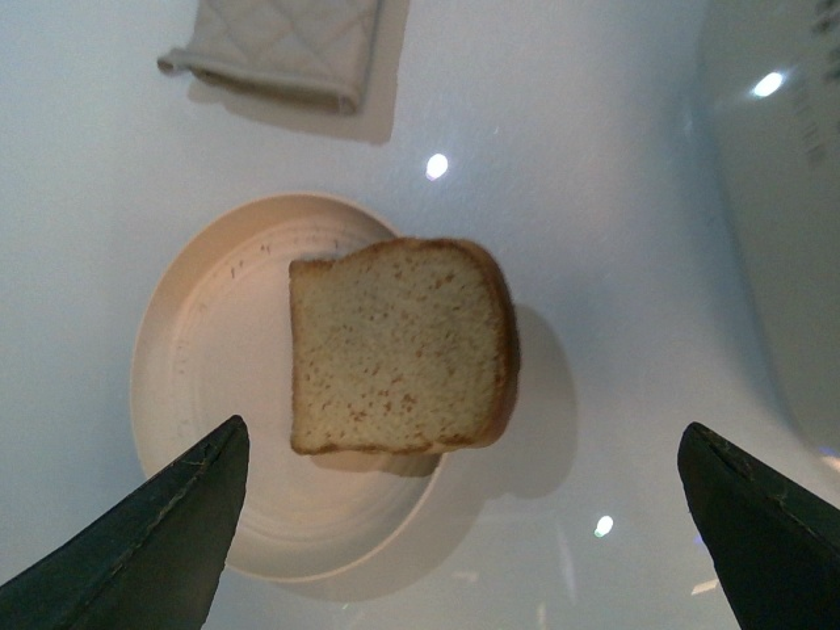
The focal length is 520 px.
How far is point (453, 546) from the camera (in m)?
0.287
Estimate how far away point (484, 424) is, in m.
0.235
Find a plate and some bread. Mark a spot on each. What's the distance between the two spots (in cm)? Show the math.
Plate: at (211, 361), depth ≈ 34.5 cm
Bread: at (407, 341), depth ≈ 26.2 cm
Offset across the image ≈ 13.3 cm
Depth offset = 34.5 - 26.2 = 8.3 cm
Distance = sqrt(offset across the image^2 + depth offset^2) = sqrt(13.3^2 + 8.3^2) = 15.7 cm
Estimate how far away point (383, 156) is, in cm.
33.6
